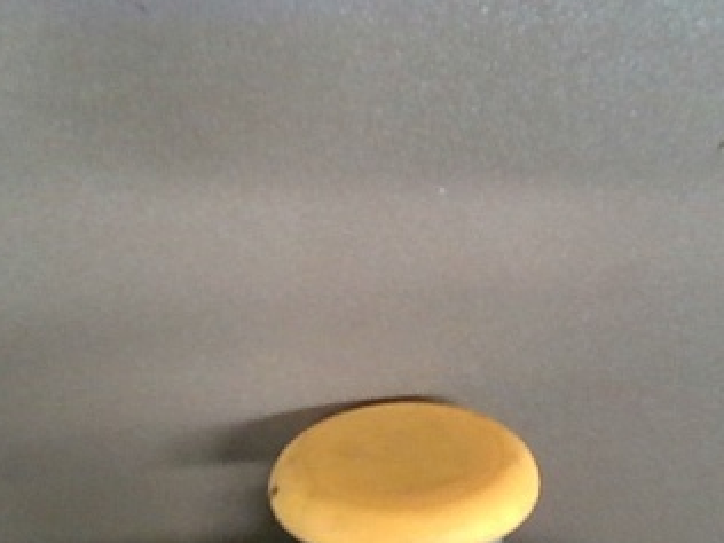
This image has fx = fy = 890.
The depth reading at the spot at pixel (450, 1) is 13cm.
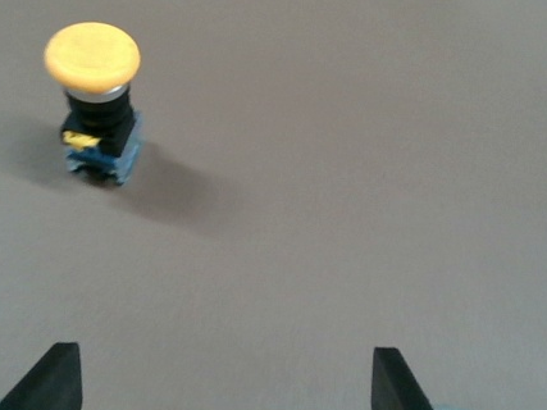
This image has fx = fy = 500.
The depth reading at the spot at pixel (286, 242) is 26cm.
